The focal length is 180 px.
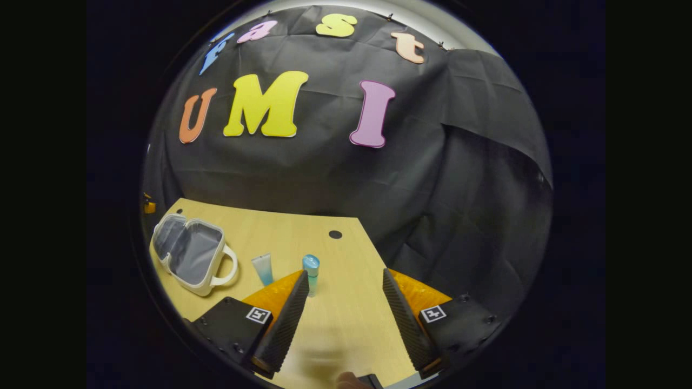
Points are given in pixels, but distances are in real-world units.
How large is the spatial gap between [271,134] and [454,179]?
2.909 ft

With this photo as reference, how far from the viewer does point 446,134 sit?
76.0 cm

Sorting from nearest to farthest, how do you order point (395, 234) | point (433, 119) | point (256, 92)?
point (256, 92)
point (433, 119)
point (395, 234)

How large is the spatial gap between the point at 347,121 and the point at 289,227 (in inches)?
21.63

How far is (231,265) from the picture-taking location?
43.4 cm

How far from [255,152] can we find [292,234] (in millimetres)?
415

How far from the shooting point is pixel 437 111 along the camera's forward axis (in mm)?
696

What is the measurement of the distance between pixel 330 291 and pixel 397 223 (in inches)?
25.50

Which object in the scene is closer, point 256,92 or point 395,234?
point 256,92

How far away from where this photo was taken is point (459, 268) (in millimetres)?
730

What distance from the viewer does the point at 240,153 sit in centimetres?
62.1

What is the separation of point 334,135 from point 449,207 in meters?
0.685

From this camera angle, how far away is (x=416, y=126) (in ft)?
2.357

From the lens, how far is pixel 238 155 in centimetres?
62.1

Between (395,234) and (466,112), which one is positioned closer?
(466,112)

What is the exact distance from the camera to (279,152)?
660 mm

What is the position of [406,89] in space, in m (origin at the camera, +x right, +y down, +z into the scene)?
(0.294, -0.640, 0.607)

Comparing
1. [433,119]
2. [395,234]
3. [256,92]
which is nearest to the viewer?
[256,92]

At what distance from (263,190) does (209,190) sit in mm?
275

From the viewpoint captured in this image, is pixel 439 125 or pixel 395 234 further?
pixel 395 234

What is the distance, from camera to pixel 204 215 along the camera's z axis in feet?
2.000

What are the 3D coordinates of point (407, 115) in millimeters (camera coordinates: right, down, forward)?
(300, -504, 682)

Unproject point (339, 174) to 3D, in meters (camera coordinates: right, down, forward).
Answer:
(-0.016, -0.179, 0.760)
